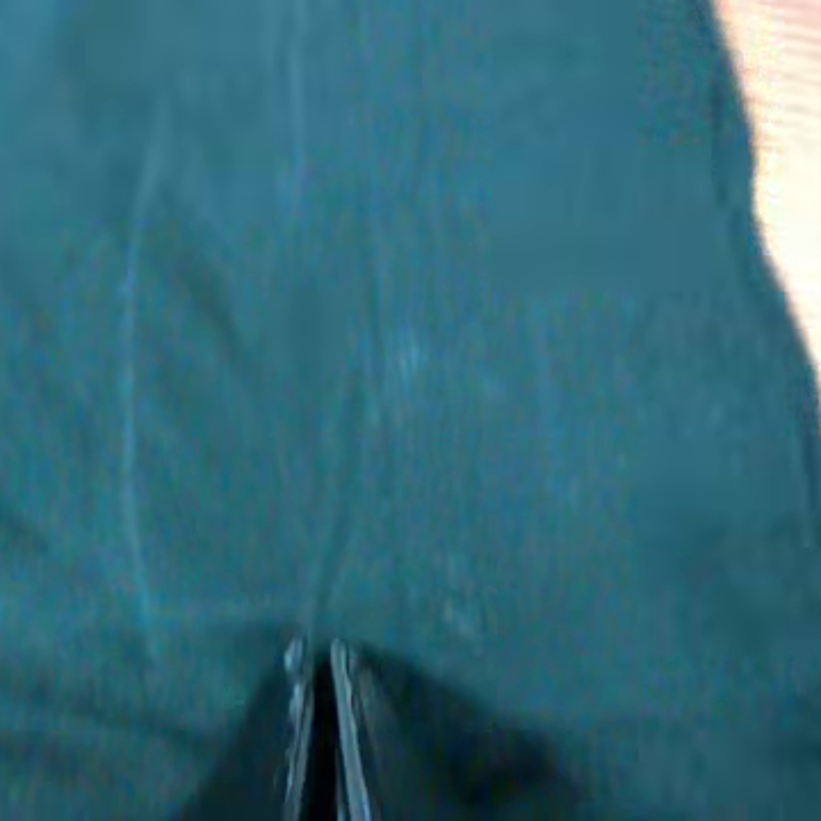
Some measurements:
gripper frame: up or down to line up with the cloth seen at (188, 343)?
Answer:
Move up.
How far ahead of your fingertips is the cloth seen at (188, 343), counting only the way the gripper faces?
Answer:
That'd be 3.0 cm.
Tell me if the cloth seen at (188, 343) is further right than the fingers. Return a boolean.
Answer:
false
